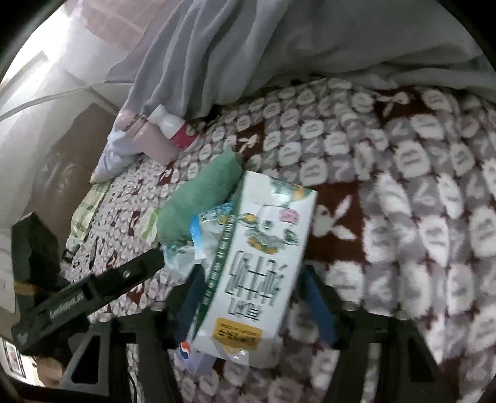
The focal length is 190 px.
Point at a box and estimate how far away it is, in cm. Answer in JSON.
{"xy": [255, 267], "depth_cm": 10.2}
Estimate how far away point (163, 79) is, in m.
0.228
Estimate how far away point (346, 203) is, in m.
0.119
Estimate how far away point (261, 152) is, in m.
0.205
